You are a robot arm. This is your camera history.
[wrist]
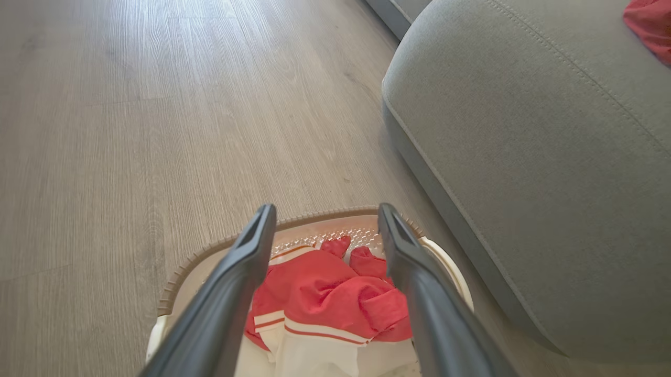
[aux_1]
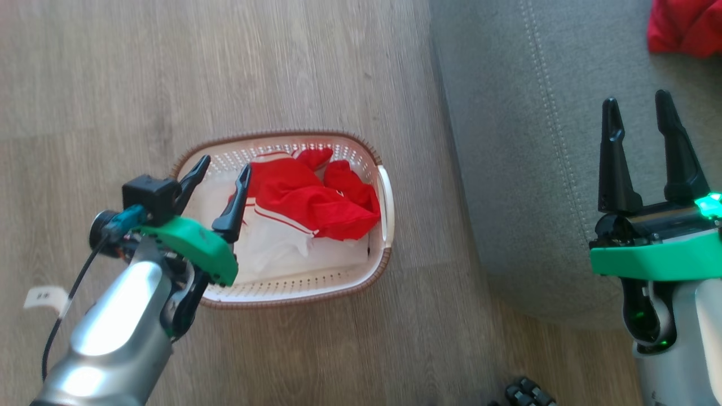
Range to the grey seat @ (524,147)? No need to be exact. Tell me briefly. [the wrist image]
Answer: Somewhere near 0.30 m.
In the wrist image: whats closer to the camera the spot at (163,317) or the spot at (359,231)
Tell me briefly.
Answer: The spot at (163,317) is closest.
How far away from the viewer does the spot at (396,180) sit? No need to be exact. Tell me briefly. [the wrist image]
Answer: Close to 0.54 m.
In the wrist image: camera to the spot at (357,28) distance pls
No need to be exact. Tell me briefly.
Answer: Approximately 0.84 m.
